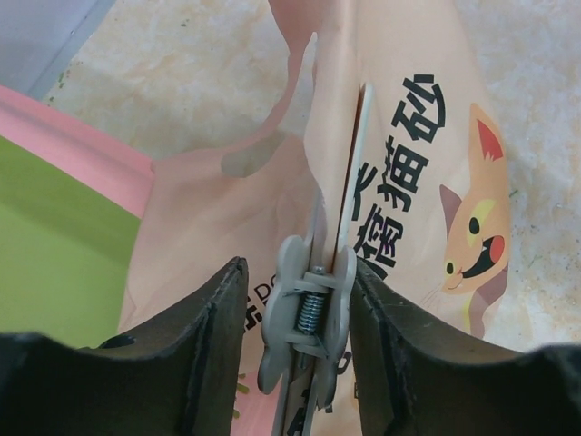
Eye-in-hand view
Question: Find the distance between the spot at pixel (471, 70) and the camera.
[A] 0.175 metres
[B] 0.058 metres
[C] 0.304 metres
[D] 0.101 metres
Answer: A

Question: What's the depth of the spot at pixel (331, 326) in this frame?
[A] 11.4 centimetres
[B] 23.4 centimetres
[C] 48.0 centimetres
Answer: A

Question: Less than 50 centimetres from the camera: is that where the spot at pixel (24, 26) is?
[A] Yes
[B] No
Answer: A

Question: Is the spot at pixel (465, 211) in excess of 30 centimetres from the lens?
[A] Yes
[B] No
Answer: B

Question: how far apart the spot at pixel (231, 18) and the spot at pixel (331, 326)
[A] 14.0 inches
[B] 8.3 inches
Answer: A

